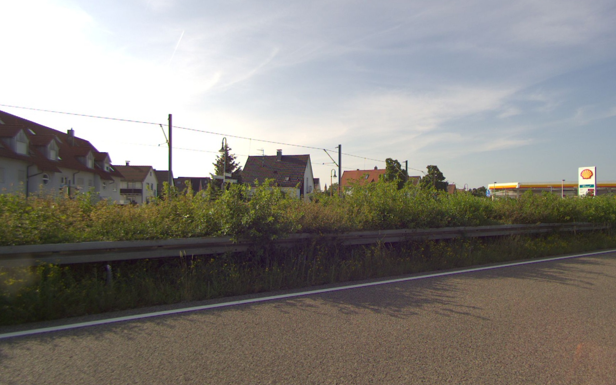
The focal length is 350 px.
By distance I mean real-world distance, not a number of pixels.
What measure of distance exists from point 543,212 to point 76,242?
12.6m

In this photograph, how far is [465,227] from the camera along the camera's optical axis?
9330mm

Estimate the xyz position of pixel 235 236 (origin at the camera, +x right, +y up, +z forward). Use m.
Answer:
(-1.24, -0.71, 5.98)

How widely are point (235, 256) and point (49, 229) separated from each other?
2.85 m

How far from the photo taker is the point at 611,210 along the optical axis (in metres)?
13.3

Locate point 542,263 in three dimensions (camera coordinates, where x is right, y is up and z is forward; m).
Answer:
(5.45, -1.58, 8.08)

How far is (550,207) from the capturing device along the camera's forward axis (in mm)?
11415

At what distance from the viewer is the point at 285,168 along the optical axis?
50596mm

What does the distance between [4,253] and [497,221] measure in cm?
1092

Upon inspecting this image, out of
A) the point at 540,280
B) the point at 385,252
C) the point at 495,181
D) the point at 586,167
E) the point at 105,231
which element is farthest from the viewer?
the point at 495,181

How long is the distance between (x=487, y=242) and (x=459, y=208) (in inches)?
44.1

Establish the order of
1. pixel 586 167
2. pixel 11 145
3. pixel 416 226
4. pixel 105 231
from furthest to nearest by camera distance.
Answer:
pixel 586 167 → pixel 11 145 → pixel 416 226 → pixel 105 231

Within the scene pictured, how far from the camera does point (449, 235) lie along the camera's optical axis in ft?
27.8

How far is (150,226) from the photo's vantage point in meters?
5.68

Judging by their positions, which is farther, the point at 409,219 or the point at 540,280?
the point at 409,219

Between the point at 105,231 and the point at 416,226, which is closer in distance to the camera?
the point at 105,231

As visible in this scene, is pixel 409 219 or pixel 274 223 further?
pixel 409 219

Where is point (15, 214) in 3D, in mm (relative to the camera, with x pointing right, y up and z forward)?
(-4845, -342, 5830)

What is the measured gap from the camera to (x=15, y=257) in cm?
458

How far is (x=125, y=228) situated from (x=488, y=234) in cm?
947

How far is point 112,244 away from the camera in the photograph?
5.12 metres

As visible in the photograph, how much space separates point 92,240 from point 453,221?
25.5 feet

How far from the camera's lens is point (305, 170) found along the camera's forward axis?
5261cm
